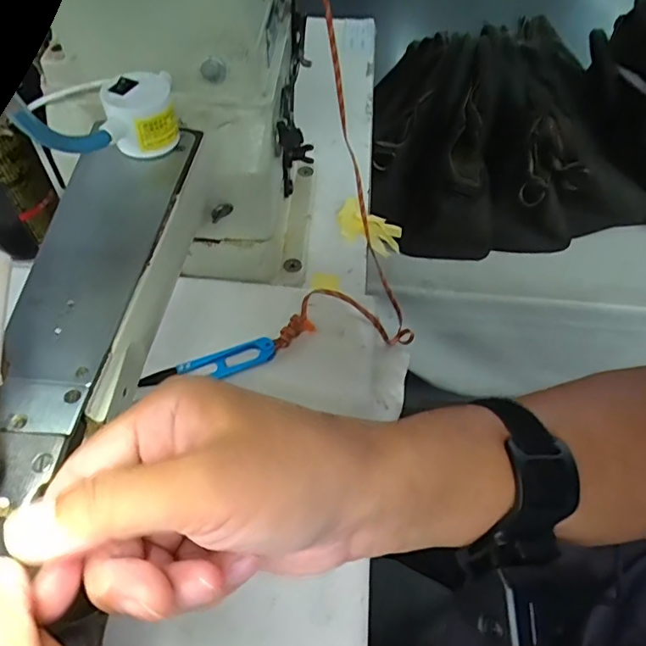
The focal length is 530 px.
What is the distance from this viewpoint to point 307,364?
1.222 ft

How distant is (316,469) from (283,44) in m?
0.30

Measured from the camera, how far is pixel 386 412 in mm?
404

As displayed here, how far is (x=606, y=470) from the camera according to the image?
0.26 m

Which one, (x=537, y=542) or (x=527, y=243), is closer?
(x=537, y=542)

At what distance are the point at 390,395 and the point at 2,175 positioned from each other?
1.084ft

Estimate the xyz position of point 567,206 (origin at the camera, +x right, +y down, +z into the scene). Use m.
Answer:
(0.297, -0.142, 0.639)

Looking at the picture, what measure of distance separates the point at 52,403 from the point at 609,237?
0.76 metres

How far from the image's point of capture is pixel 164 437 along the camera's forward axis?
190 millimetres

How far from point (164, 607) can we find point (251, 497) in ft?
0.14

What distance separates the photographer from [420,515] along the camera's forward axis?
0.21 m

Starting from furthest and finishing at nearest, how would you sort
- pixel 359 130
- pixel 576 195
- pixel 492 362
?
pixel 492 362 > pixel 576 195 > pixel 359 130

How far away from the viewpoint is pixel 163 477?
16.6 cm

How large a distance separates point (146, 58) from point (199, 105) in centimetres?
3.8

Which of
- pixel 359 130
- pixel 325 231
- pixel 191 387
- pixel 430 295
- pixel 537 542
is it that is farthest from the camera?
pixel 430 295

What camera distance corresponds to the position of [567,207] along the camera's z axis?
25.29 inches

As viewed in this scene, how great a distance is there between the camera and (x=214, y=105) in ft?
1.04

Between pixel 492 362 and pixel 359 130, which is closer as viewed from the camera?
pixel 359 130

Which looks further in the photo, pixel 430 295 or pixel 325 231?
pixel 430 295

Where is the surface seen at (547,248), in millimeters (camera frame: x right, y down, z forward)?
(314, -104, 735)

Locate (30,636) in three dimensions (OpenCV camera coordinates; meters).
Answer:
(-0.078, 0.084, 0.140)

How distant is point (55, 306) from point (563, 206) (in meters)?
0.59

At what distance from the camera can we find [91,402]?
8.44 inches
